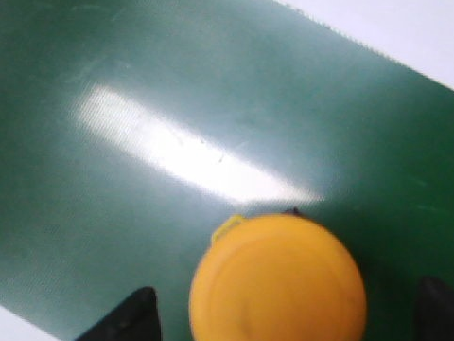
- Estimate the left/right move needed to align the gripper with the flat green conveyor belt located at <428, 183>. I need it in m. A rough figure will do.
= right by 0.05
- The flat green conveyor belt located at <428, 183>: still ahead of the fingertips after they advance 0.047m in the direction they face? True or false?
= true
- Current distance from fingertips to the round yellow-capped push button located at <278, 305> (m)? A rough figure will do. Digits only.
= 0.01
